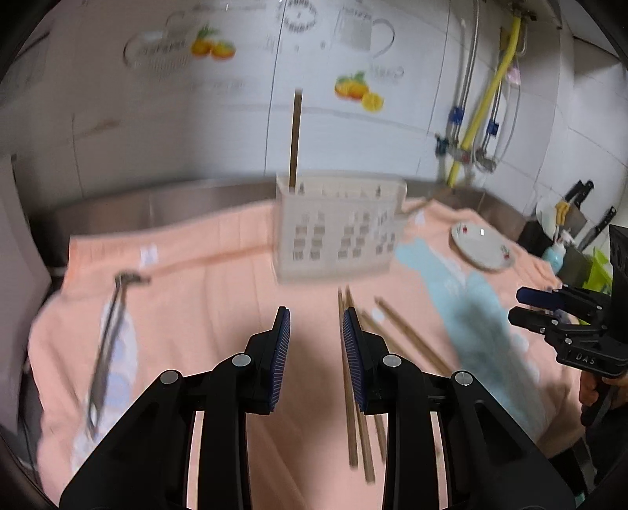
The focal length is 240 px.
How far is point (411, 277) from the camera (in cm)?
39.8
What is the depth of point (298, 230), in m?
0.29
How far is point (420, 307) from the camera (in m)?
0.34
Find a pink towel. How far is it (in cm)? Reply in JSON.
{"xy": [212, 293], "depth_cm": 30.3}
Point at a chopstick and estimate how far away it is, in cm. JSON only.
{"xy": [352, 436], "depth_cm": 18.4}
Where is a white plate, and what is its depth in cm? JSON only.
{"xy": [485, 246], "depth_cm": 50.6}
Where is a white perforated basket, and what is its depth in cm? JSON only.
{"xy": [341, 224], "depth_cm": 29.9}
